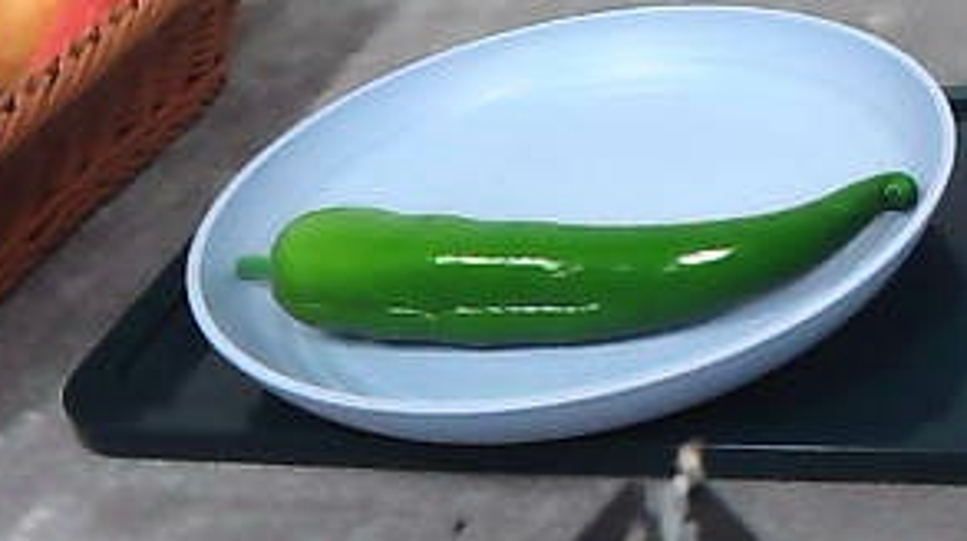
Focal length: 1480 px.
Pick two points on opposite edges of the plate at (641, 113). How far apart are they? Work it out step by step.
Actual span ≈ 18.8 cm
Edge pixels: (194, 321), (953, 132)
Apparent span = √((953 − 194)² + (321 − 132)²) = 782 px
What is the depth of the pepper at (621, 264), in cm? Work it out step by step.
Actual span ≈ 13.7 cm
Edge pixels: (273, 287), (833, 251)
Apparent span = √((833 − 273)² + (287 − 251)²) = 561 px
Depth = focal length × actual span ÷ apparent span = 1480 × 13.7 ÷ 561 = 36.1 cm
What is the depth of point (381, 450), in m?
0.348
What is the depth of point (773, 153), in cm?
41.5
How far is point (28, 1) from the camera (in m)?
0.506
